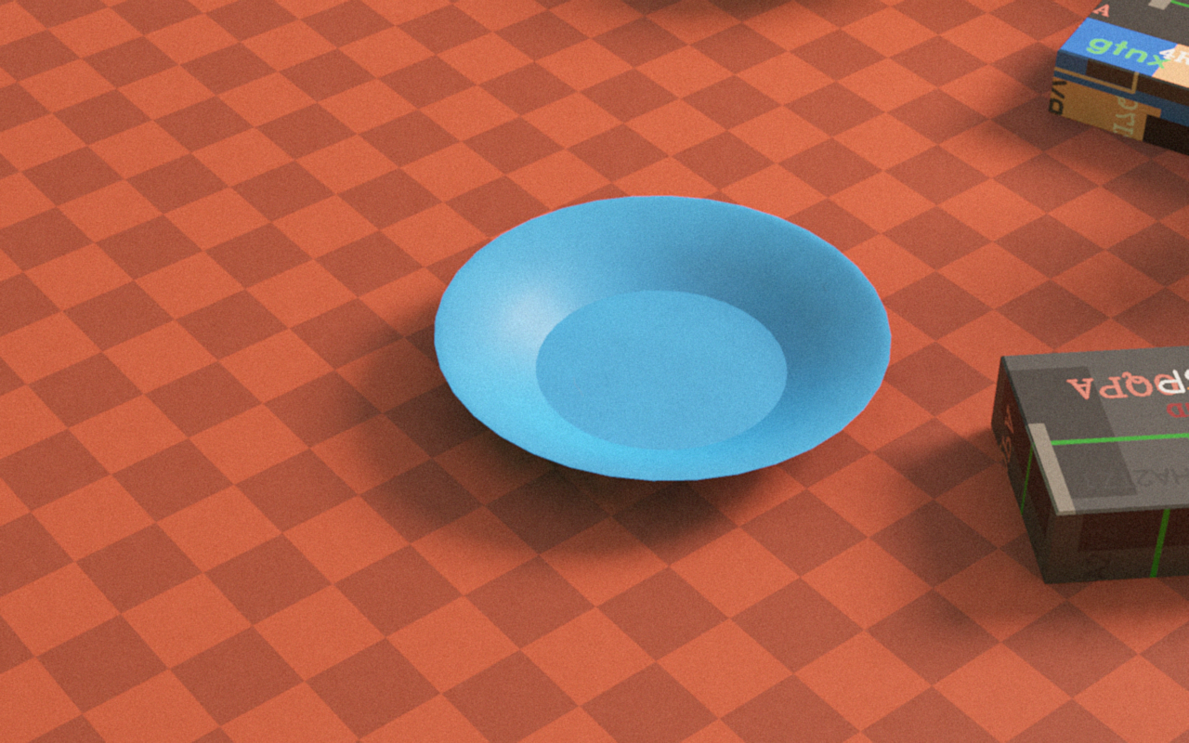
Between the plate at (662,338) and the spot at pixel (549,69), the one that lies farther from the camera is the spot at pixel (549,69).
The Euclidean distance from the spot at pixel (736,276) to the plate at (662,338) measures 0.04 meters.
The depth of the spot at pixel (1113,667) is 0.67 meters.
Seen from the camera, of the spot at pixel (356,550) and the spot at pixel (1067,91) the further one is the spot at pixel (1067,91).
